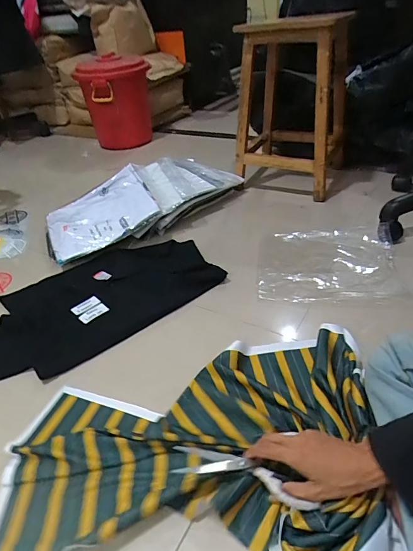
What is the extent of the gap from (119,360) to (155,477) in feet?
0.985

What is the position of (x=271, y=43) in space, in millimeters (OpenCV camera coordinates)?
(196, -704, 1103)

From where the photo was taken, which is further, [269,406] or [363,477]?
[269,406]

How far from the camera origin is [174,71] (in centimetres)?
201.6

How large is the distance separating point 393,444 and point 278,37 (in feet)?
3.379

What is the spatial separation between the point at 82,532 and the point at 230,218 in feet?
3.016

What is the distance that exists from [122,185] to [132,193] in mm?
65

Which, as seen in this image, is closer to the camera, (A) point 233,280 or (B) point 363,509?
(B) point 363,509

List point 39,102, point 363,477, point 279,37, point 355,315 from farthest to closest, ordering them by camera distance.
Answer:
point 39,102 → point 279,37 → point 355,315 → point 363,477

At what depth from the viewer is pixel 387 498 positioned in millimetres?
451

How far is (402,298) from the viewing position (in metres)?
0.795

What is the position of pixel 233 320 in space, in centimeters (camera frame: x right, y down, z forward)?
(5.8, 9.8, 78.9)

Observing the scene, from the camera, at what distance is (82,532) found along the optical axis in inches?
19.20

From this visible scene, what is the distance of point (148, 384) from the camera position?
31.42 inches

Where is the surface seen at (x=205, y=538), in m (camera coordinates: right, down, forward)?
(-0.001, 0.337, 0.467)

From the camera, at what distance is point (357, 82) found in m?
1.332

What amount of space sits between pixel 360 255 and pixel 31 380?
2.708ft

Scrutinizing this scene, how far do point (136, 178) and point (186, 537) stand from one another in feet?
3.039

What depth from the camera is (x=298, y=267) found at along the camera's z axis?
0.920 m

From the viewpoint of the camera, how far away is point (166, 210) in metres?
1.039

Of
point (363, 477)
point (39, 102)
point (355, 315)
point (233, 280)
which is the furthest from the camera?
point (39, 102)

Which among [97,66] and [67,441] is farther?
[97,66]

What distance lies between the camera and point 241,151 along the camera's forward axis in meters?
1.249
